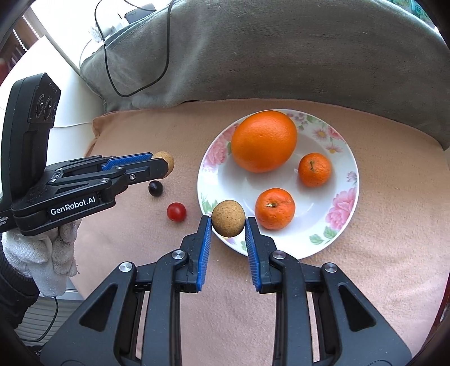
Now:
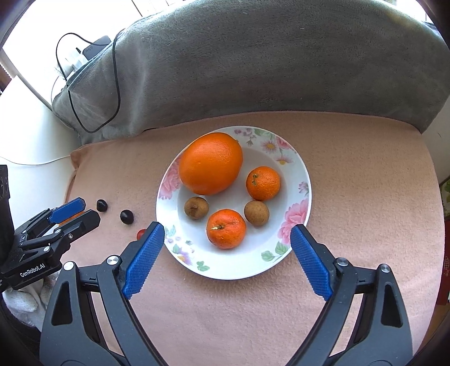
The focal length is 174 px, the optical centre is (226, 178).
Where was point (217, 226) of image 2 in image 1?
[270, 204]
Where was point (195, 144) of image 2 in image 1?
[254, 118]
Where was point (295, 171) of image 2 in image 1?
[344, 161]
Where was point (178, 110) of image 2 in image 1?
[229, 84]
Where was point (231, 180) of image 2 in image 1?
[285, 159]
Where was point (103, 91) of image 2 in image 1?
[147, 55]
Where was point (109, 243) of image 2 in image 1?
[130, 215]
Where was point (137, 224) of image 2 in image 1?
[167, 197]
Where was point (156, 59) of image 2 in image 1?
[220, 28]
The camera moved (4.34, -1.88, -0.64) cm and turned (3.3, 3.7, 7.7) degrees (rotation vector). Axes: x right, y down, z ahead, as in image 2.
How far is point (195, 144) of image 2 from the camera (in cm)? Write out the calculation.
Same point in image 1: (254, 118)
Lens distortion: small
Without the rotation = (254, 118) rotated by (-3.3, -3.7, -7.7) degrees = (235, 127)
Parallax in x = 235 - 195 = 40 px
Pixels from centre = 235 - 226 = 9 px
Depth = (focal length * move right - pixels from centre * move ahead) / parallax = (174 * 4.34 - 9 * (-0.64)) / 40 = (755.16 - (-5.76)) / 40 = 760.92 / 40 = 19.0 cm
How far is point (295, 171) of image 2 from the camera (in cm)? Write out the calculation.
Same point in image 1: (344, 161)
Lens distortion: too large to triangulate
Depth by eye ~ 17.4 cm
